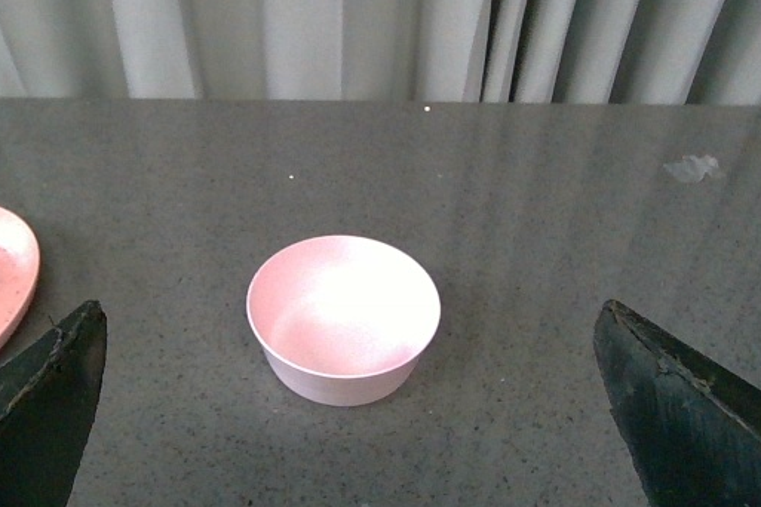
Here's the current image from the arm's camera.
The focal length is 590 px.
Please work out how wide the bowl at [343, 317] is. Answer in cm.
11.9 centimetres
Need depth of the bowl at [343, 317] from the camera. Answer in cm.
42.3 centimetres
